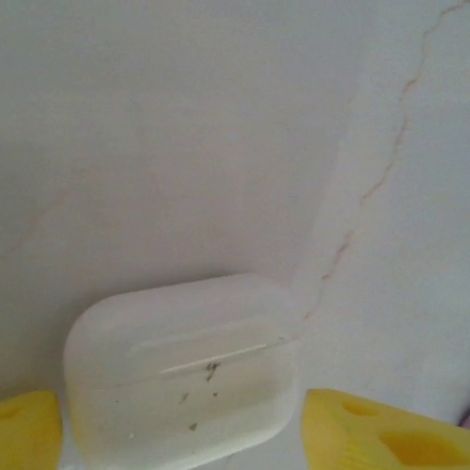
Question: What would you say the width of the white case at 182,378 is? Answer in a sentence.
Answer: For the white case at 182,378, the width is 2.2 inches.

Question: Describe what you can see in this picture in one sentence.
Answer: A rounded white case with a few dark marks on it sits between my two yellow gripper fingers, on a pale surface with a thin crack-like line running across it.

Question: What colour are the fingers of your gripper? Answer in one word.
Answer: Yellow

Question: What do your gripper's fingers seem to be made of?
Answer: They seem to be made of plastic.

